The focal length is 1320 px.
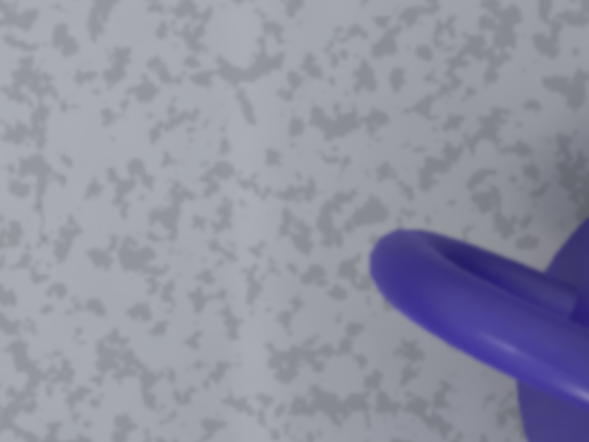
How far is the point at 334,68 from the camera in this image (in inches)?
9.92

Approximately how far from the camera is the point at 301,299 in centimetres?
25.7

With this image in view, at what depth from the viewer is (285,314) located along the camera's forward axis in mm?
258

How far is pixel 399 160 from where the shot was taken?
25.4 centimetres

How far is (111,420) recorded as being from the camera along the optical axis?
26.0 cm

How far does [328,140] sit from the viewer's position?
0.832 ft

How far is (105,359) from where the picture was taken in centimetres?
25.8

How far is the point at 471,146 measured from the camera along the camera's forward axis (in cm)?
25.4

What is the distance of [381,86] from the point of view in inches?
9.94
